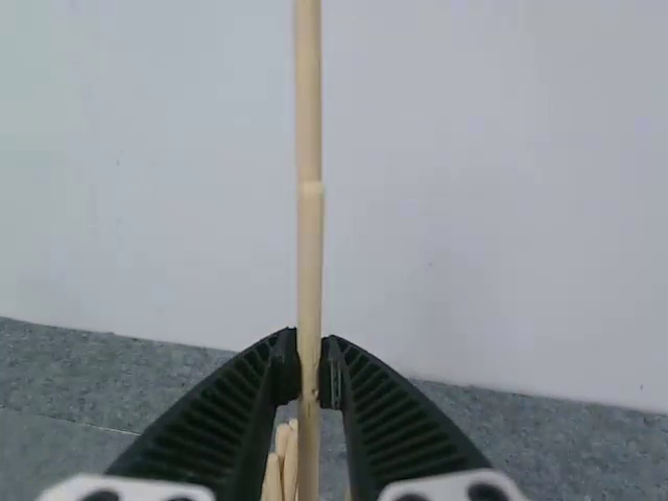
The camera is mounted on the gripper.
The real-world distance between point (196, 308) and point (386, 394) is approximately 37.8 centimeters.
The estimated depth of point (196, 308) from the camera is 44.8 centimeters.
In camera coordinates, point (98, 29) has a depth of 32.4 centimeters.
